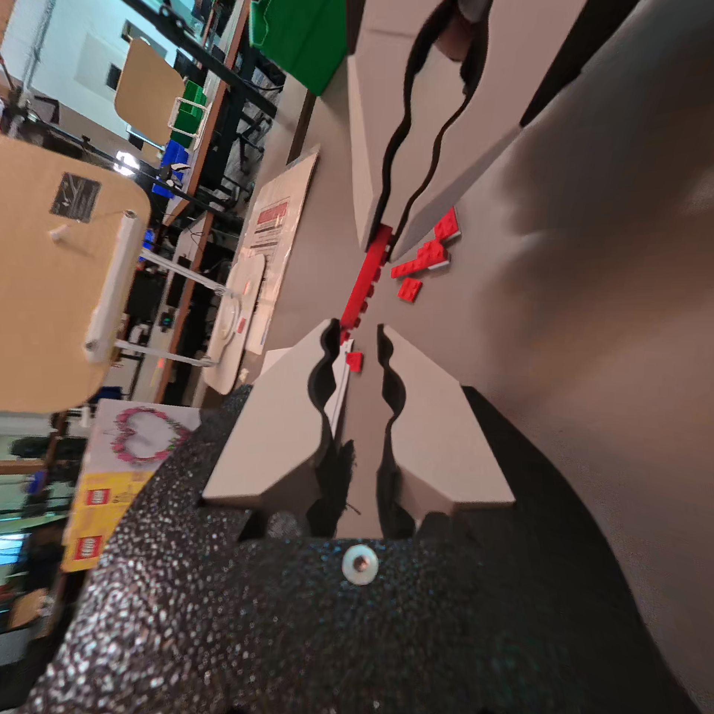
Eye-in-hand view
Query: From the viewpoint of this shot, is the point at column 290, row 142 under 30 cm away?
Result: No.
Query: Checking: how far is the point at column 465, row 288 from my camera right now, in centimetres?
Result: 19.3 cm.
Query: How far is it from the point at column 685, row 572 over to the point at column 465, row 288, in centimetres?
Result: 15.5 cm.
Query: What depth would a depth sensor at the camera report for the point at column 158, row 233, in centimetres?
Result: 325.0 cm.
Query: Depth reading at the point at column 583, row 1, in centimetres?
Result: 8.6 cm.
Query: Range to the point at column 685, row 572, in centimetres?
Result: 10.3 cm.
Query: Depth estimate for the point at column 538, row 383, please. Give it in centimetres.
Result: 15.0 cm.
Query: What's the camera's distance to the point at column 641, row 10, in centimetres?
Result: 15.3 cm.
